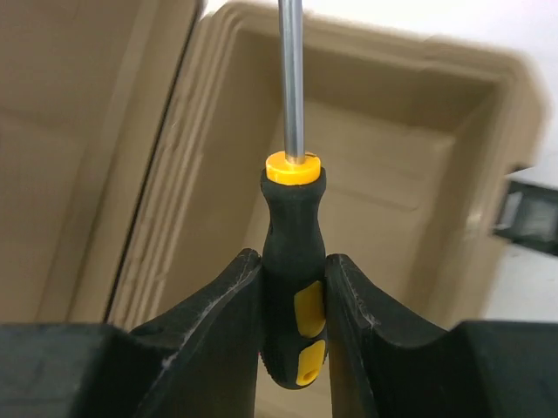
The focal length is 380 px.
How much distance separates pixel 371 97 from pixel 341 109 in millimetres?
71

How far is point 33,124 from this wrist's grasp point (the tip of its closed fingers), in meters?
0.173

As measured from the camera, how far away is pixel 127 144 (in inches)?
11.16

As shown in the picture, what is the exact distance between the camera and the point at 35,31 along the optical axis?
0.206 meters

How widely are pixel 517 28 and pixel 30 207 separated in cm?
47.7

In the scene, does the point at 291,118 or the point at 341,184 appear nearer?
the point at 291,118

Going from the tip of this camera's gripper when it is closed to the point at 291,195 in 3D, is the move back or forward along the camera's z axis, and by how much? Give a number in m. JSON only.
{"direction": "back", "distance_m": 0.041}

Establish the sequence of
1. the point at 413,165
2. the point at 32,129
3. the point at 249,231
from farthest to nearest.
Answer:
the point at 249,231
the point at 413,165
the point at 32,129

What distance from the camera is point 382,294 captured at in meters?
0.093

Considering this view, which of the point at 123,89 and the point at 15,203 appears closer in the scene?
the point at 15,203

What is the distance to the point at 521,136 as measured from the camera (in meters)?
0.230

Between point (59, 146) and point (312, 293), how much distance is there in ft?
0.642

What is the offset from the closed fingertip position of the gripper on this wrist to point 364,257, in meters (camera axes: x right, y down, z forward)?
(0.089, 0.035, 0.264)

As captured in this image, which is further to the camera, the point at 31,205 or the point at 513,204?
the point at 513,204

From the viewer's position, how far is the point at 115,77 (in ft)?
0.862

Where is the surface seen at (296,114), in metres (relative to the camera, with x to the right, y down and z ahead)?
(0.005, -0.027, 0.107)

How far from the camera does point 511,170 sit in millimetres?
235

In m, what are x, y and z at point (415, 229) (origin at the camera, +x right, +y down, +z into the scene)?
(0.147, 0.022, 0.399)

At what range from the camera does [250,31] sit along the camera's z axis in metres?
0.278

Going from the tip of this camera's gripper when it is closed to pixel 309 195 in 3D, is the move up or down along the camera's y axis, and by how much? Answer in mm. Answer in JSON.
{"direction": "up", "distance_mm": 22}

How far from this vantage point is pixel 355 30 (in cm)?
25.9

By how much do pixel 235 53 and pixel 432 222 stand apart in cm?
25.2

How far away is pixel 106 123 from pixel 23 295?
0.404 ft

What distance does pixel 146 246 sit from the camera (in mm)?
299

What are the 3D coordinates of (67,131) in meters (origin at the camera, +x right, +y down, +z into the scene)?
(-0.130, -0.048, 0.240)

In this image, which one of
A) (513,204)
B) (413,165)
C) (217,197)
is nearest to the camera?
(513,204)

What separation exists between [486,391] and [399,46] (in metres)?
0.264
